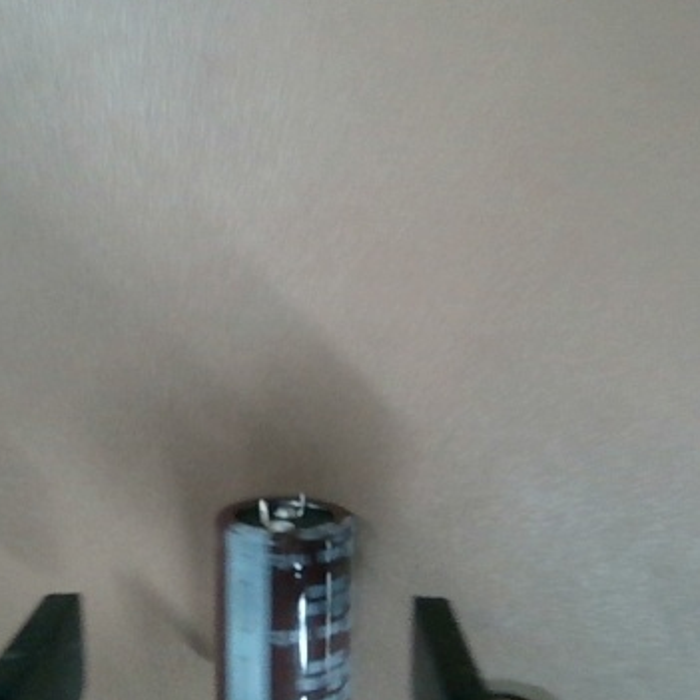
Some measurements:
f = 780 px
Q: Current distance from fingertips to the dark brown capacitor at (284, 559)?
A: 25 mm.
